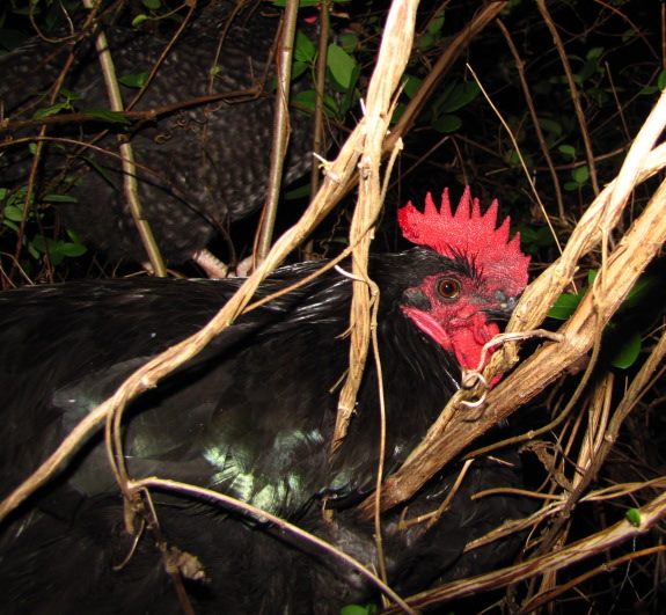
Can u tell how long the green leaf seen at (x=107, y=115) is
3.8 cm.

